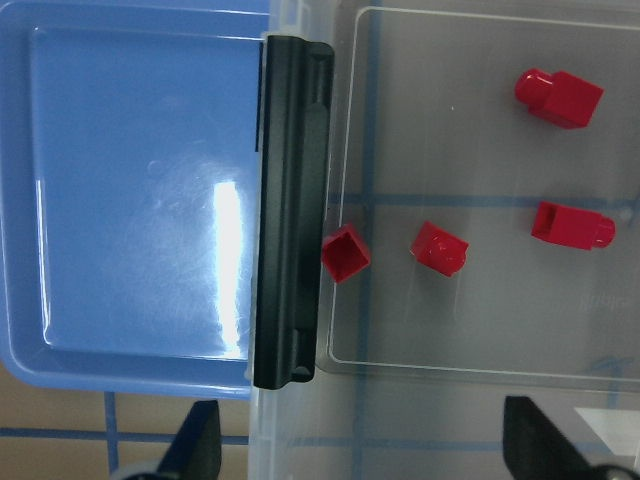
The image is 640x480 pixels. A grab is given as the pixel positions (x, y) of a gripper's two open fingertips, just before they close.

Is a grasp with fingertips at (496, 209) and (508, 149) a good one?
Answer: No

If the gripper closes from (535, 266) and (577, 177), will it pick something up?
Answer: Yes

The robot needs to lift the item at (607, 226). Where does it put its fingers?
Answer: [[560, 255], [579, 195]]

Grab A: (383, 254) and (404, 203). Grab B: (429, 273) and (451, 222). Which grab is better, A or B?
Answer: B

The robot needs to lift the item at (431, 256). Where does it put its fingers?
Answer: [[393, 258], [484, 239]]

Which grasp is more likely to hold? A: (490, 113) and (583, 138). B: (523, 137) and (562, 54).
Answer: B

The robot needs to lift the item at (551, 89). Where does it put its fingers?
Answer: [[532, 129], [563, 66]]

